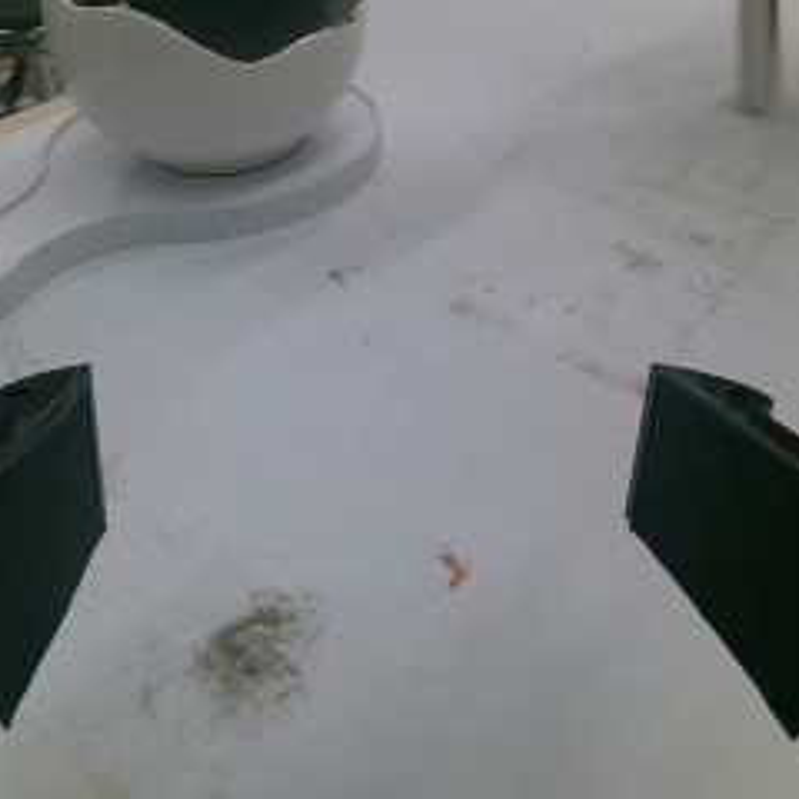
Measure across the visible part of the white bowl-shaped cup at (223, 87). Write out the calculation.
Physical size ≈ 11.6 cm
Edges: (67, 85), (346, 89)
Size in pixels = √((346 − 67)² + (89 − 85)²) = 279 px
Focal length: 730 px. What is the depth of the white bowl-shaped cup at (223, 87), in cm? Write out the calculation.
Distance from the camera = focal length × physical size ÷ size in pixels = 730 × 11.6 ÷ 279 = 30.4 cm
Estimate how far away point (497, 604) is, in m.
0.18
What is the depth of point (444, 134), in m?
0.38
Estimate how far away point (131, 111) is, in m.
0.29
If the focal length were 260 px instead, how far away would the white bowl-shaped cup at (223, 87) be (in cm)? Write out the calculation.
Distance from the camera = focal length × physical size ÷ size in pixels = 260 × 11.6 ÷ 279 = 10.8 cm
